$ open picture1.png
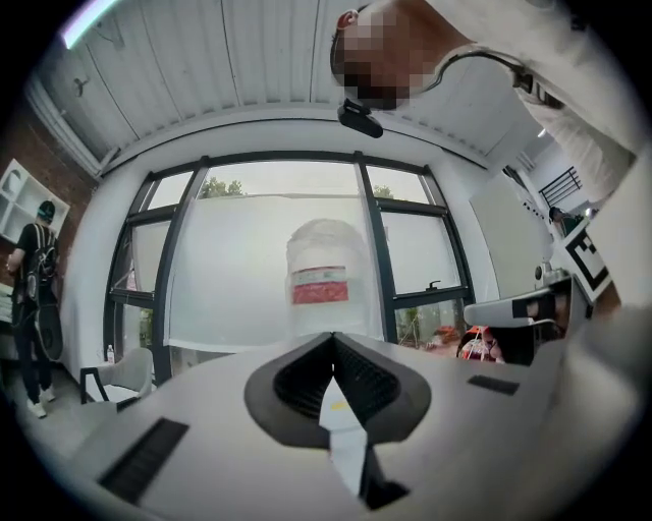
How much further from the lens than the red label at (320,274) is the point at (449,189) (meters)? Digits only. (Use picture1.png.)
0.90
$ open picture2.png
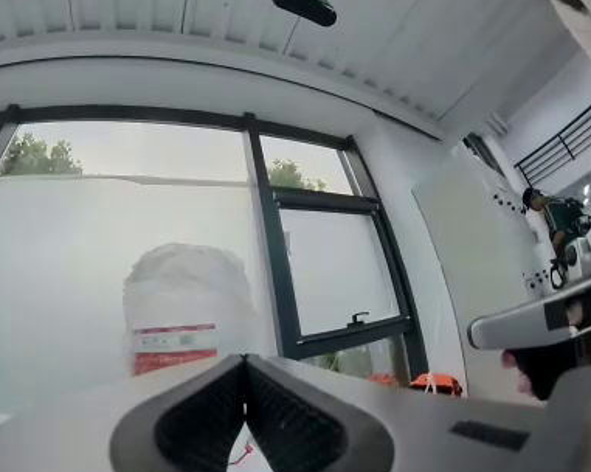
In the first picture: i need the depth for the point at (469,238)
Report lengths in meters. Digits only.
1.15
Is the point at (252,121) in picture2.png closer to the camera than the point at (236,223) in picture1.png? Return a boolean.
false
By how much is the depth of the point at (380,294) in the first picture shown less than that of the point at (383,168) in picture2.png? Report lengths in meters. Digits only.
0.74
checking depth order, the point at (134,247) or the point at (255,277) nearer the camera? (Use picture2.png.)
point at (134,247)
